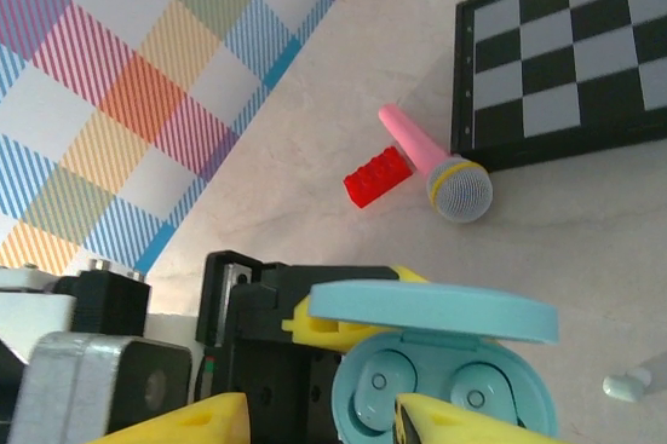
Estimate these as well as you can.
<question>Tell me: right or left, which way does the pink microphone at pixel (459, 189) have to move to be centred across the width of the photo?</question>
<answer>left</answer>
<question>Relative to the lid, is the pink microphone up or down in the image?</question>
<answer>up</answer>
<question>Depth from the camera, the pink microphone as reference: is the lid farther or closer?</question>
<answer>closer</answer>
